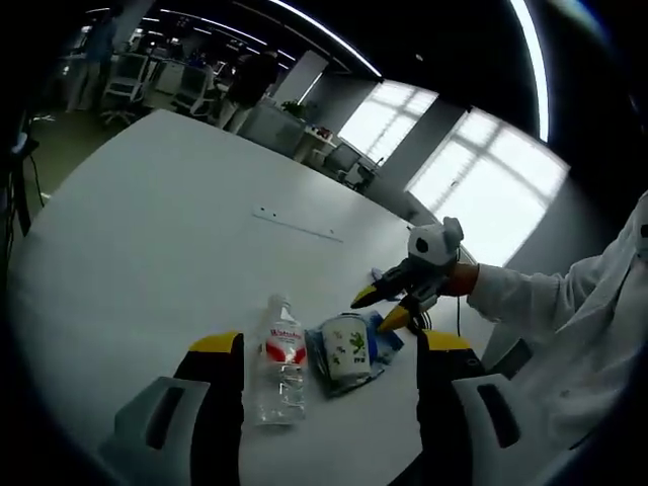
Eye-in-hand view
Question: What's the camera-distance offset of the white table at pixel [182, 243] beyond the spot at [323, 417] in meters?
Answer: 0.074

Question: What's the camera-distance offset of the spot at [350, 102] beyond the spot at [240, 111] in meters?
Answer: 2.277

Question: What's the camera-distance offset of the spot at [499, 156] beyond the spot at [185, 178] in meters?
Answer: 1.512

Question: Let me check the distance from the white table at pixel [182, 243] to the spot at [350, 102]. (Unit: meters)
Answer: 5.299

